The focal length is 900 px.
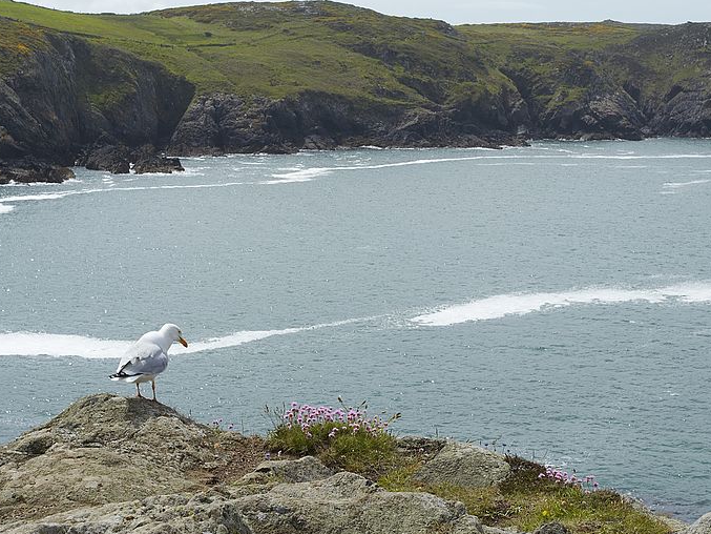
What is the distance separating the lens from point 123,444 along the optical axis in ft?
51.7

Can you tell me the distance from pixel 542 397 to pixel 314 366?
10.6 m

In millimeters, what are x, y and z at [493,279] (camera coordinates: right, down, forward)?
(9228, 813, 60332)

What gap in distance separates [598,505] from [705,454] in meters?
17.3

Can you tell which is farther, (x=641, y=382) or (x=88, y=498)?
(x=641, y=382)

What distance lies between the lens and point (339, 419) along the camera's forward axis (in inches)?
696

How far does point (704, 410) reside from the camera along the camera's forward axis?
115 ft

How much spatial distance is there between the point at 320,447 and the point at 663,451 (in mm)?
18405

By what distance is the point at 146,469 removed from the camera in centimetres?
1440

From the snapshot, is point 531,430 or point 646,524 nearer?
point 646,524

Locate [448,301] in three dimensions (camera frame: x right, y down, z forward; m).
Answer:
(5.62, 2.06, 54.20)

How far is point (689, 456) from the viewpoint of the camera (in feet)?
101

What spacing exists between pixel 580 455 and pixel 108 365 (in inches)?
847

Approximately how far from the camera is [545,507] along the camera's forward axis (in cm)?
1470

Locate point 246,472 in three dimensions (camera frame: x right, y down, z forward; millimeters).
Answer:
(-1836, 3460, 15326)

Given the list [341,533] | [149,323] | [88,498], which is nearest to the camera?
[341,533]

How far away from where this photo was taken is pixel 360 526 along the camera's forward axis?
10.8m

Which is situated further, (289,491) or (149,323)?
(149,323)

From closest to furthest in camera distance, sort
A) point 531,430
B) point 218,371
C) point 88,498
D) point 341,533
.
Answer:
1. point 341,533
2. point 88,498
3. point 531,430
4. point 218,371

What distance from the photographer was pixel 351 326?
1899 inches

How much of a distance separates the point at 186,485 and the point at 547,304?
41211 millimetres

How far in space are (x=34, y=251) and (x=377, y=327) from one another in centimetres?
3489

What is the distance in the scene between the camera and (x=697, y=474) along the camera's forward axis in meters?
29.2
